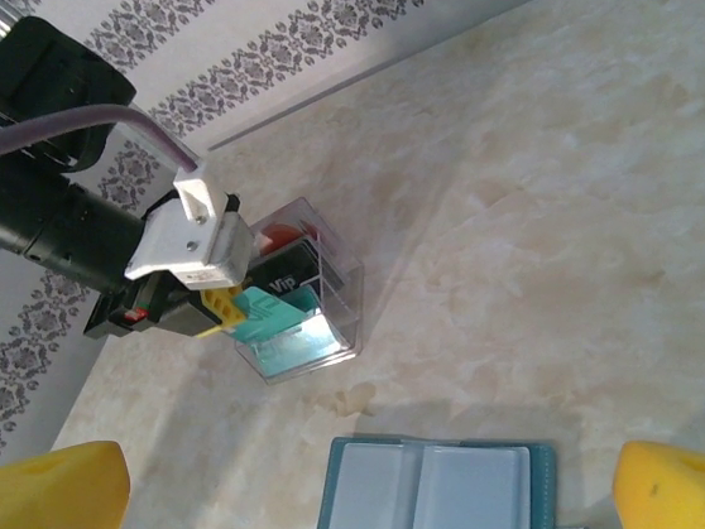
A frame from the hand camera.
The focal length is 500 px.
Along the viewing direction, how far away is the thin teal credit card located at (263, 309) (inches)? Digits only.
15.9

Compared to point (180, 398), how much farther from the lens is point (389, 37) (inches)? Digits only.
3.6

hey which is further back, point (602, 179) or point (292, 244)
point (292, 244)

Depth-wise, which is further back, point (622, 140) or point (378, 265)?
point (378, 265)

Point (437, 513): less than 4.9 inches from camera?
no

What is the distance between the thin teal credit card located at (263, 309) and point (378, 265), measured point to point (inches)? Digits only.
4.3

